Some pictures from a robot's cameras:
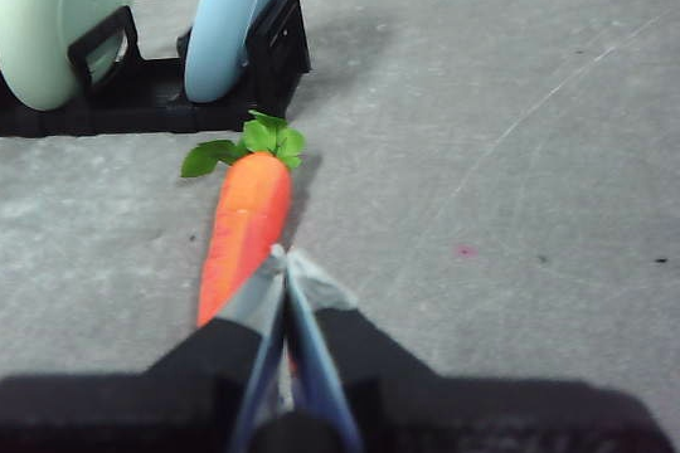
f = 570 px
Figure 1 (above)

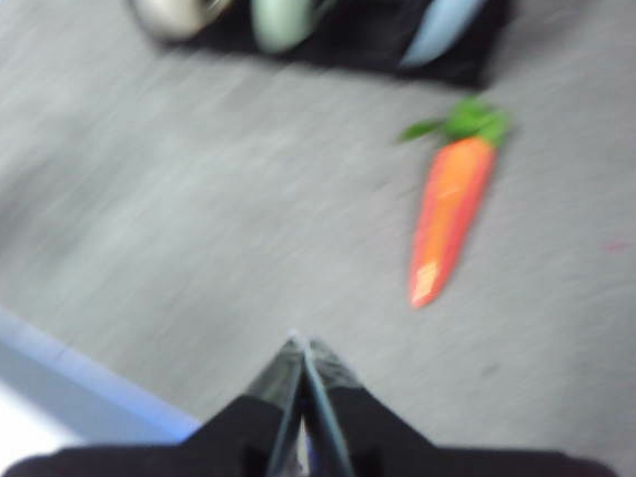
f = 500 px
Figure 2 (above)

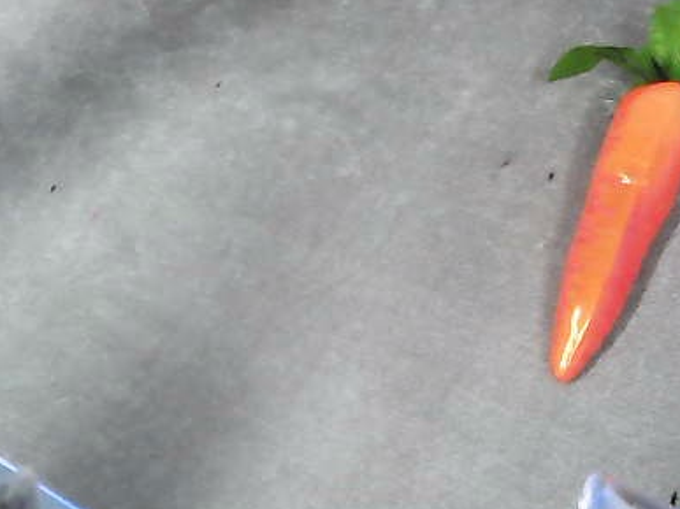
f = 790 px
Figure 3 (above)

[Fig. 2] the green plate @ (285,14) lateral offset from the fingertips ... 1.6 centimetres to the left.
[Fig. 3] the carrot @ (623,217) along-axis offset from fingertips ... 22.2 centimetres.
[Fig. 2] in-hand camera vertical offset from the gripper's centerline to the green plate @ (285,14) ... 11.0 centimetres up.
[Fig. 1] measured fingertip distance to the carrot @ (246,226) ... 17.1 centimetres.
